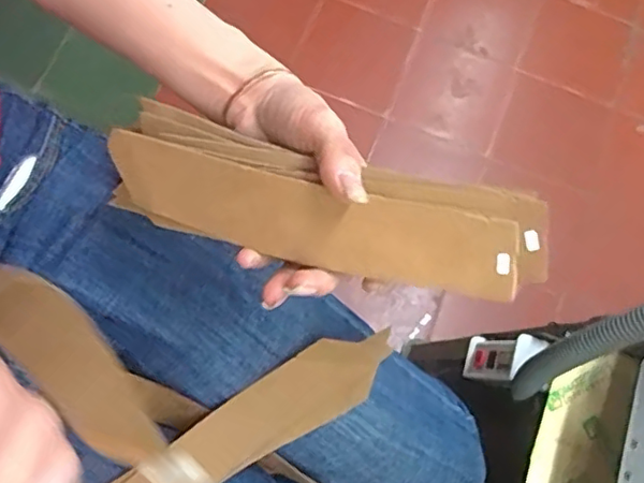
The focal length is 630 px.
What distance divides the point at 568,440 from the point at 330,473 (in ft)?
0.701

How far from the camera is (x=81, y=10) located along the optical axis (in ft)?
1.226

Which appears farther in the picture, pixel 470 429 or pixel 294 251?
pixel 470 429

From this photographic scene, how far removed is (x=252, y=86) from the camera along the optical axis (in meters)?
0.356

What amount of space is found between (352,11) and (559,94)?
43.6 centimetres

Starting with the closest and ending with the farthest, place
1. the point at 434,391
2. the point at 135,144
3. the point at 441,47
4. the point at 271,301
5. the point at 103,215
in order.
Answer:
the point at 271,301, the point at 135,144, the point at 103,215, the point at 434,391, the point at 441,47

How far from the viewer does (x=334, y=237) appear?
0.303m

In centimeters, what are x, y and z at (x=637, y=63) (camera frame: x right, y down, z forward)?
(61.5, -34.7, 123.4)

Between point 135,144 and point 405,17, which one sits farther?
point 405,17

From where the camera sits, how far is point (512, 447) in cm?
80.4

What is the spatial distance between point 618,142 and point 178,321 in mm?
1054

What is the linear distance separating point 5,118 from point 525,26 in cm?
104.9

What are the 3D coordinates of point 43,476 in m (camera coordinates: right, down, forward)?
(-0.082, 0.069, 0.187)

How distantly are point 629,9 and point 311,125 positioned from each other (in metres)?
1.195

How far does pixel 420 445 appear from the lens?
0.457m

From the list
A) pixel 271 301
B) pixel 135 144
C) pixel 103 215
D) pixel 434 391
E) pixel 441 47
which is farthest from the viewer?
pixel 441 47

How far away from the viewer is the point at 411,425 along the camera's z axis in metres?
0.458

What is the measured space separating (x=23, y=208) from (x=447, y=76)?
0.950m

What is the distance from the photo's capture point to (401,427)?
45.4 cm

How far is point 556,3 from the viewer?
1255mm

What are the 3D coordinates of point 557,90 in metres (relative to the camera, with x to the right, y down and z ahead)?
(0.456, -0.292, 1.224)

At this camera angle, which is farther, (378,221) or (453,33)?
(453,33)

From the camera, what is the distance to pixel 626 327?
47.2 centimetres
